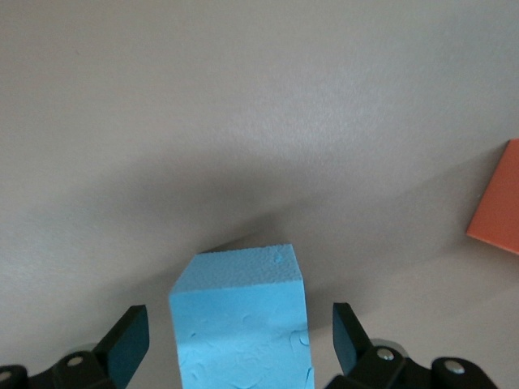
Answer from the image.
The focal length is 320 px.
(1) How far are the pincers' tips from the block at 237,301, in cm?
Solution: 2.9 centimeters
